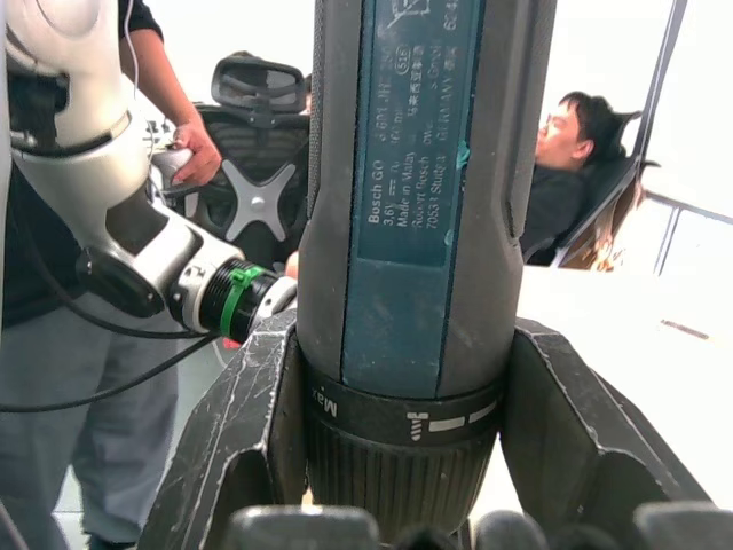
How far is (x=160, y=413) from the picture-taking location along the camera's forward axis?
0.782m

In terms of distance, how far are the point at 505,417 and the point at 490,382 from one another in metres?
0.012

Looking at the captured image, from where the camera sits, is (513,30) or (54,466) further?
(54,466)

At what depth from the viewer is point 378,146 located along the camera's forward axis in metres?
0.062

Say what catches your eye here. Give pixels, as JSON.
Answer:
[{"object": "table", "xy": [619, 378]}]

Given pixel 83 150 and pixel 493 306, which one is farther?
pixel 83 150

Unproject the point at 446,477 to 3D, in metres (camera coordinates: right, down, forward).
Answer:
(0.013, 0.036, 0.078)

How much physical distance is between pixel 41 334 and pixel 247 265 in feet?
1.191

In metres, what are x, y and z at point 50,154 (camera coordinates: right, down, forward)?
(-0.177, -0.066, 0.249)

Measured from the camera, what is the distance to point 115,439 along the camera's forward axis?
0.742 metres

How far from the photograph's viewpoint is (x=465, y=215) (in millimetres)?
63

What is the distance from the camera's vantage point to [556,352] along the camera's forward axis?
7.2cm

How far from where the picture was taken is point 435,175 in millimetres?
62

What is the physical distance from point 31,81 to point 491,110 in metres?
0.254

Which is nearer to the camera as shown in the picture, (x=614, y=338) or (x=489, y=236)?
(x=489, y=236)

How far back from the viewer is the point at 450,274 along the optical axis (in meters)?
0.065

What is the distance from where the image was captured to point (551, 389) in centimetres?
6.7

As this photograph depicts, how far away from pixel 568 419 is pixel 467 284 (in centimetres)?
2.3
